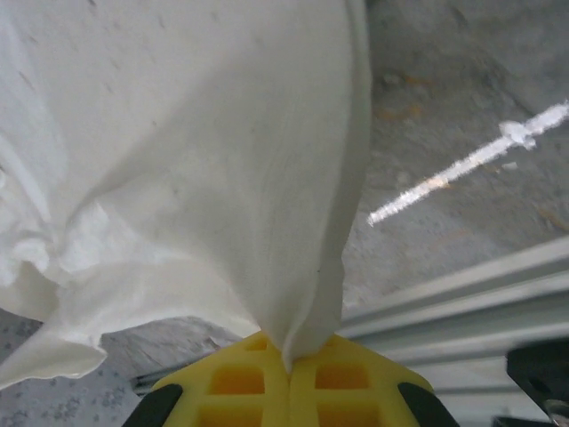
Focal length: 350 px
Input: What distance is there between the surface at (x=372, y=177) and the surface at (x=519, y=261)? Reply in plain English.
Output: 71 mm or so.
Input: At what distance from the camera does the surface at (x=184, y=53) appear? Reply in plain English.
Output: It's about 157 mm away.
Input: How far does the camera sit from the surface at (x=79, y=198)? Reply in plain English.
Output: That's 289 mm.
Input: What's the range from the camera to the surface at (x=505, y=69)? Reply in plain English.
Output: The surface at (x=505, y=69) sits about 106 mm away.
